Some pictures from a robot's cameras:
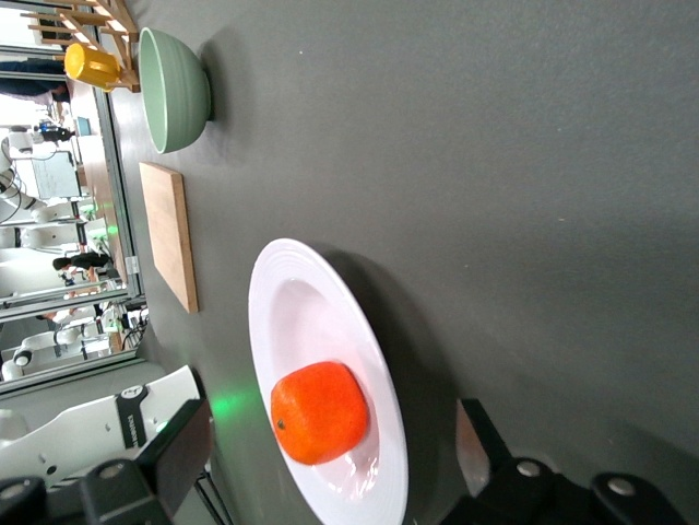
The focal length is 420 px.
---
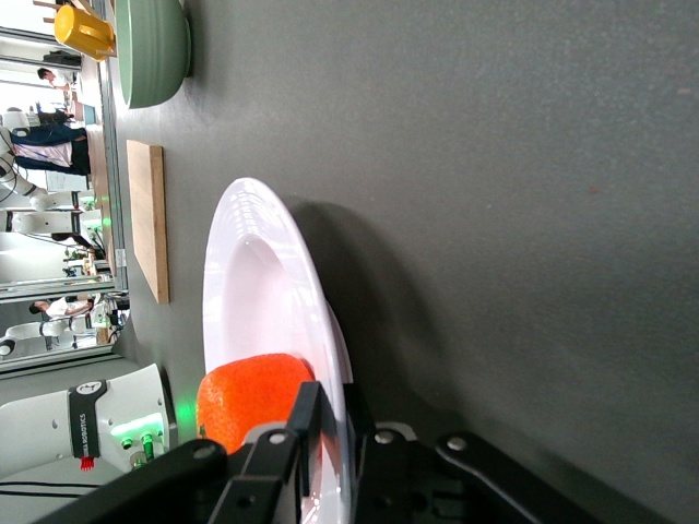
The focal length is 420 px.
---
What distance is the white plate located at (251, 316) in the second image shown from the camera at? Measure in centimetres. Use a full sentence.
The scene depth at the white plate located at (251, 316) in the second image shown is 27.7 centimeters.
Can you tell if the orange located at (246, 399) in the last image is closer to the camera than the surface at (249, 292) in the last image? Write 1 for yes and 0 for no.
1
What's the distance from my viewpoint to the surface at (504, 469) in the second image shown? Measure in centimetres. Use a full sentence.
The range from the camera to the surface at (504, 469) in the second image shown is 10.2 centimeters.
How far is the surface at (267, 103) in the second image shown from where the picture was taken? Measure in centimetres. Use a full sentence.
From the look of it, the surface at (267, 103) in the second image shown is 26.8 centimeters from the camera.
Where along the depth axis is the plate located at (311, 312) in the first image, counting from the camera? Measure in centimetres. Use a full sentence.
The range from the camera to the plate located at (311, 312) in the first image is 32.9 centimeters.
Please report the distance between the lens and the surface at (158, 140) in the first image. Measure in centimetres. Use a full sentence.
Looking through the camera, the surface at (158, 140) in the first image is about 50.6 centimeters away.
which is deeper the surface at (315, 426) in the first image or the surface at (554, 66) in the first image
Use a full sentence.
Of the surface at (315, 426) in the first image and the surface at (554, 66) in the first image, the more distant from the viewpoint is the surface at (315, 426) in the first image.
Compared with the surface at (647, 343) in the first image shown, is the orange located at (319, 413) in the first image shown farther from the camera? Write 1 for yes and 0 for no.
1
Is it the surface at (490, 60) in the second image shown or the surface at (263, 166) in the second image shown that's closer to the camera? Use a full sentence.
Between the surface at (490, 60) in the second image shown and the surface at (263, 166) in the second image shown, the one closer to the camera is the surface at (490, 60) in the second image shown.
